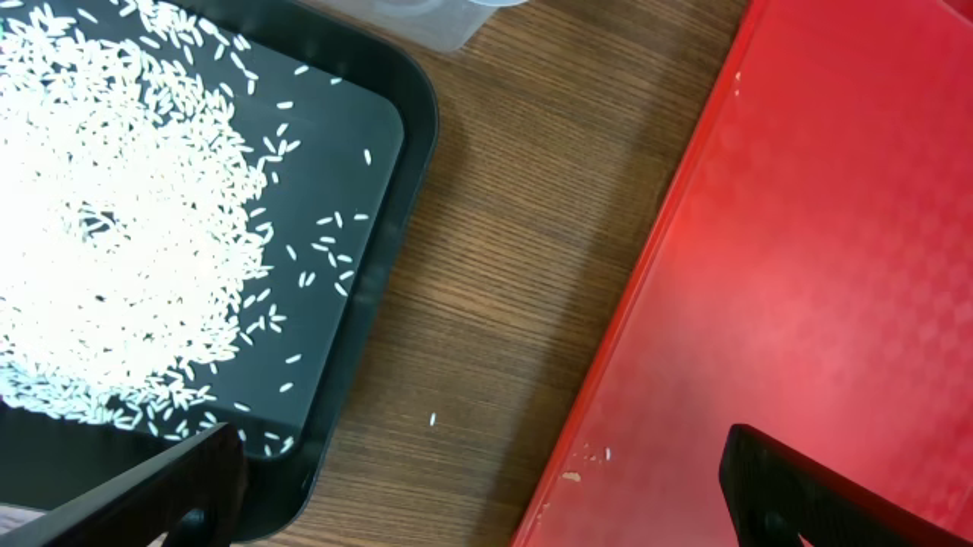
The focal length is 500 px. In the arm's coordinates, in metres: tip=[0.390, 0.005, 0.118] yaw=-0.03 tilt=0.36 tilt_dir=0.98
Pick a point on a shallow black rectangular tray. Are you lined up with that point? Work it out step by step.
Shallow black rectangular tray: at (63, 456)
Spot straight below the gripper: (430, 307)
Error right in the image ≈ -0.142 m
Error up in the image ≈ -0.051 m
Image right, in the arm's axes = (cos(yaw), sin(yaw)) = (cos(-0.03), sin(-0.03)) = (1.000, -0.030)
Image up, in the arm's axes = (-sin(yaw), cos(yaw)) = (0.030, 1.000)
Move = error right × image right + error up × image up = -0.142 × (1.000, -0.030) + (-0.051) × (0.030, 1.000) = (-0.144, -0.047) m
Goal = tip + move = (0.390, 0.005) + (-0.144, -0.047) = (0.246, -0.042) m
Distance to move = √((-0.144)² + (-0.047)²) = 0.151 m
Lined up (within 0.02 m)? 0.151 ≥ 0.02, so no
